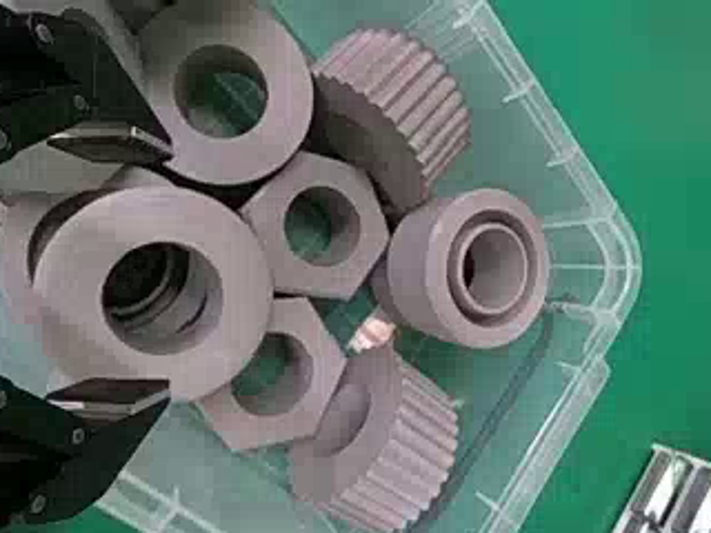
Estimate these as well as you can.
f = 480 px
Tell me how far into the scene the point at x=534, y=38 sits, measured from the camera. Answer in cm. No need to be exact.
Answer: Around 45 centimeters
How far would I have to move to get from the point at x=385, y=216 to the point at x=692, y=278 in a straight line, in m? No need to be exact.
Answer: Around 0.44 meters
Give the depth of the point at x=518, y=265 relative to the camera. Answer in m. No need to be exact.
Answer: Around 0.31 meters
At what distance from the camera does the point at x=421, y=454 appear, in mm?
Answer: Around 266 millimeters
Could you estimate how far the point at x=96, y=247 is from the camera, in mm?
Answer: Around 202 millimeters
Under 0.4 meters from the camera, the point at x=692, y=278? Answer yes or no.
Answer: No
